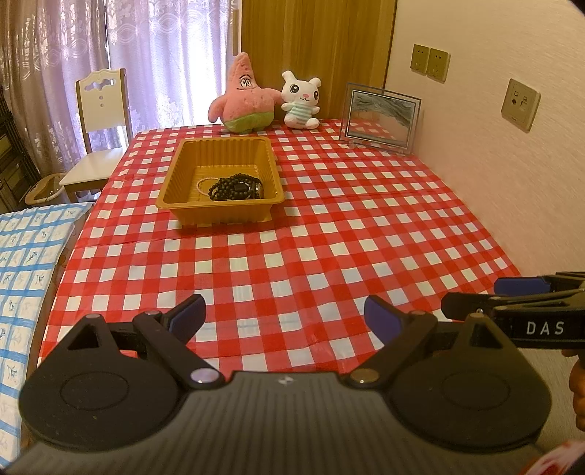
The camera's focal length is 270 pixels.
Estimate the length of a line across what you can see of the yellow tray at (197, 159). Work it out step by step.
Actual size ≈ 21.6 cm
Edges: (162, 184), (279, 177)
Apparent size = sqrt((279 - 162)^2 + (184 - 177)^2) = 117 px
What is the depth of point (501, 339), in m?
0.063
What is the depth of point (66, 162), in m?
1.521
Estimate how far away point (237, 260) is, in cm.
42.0
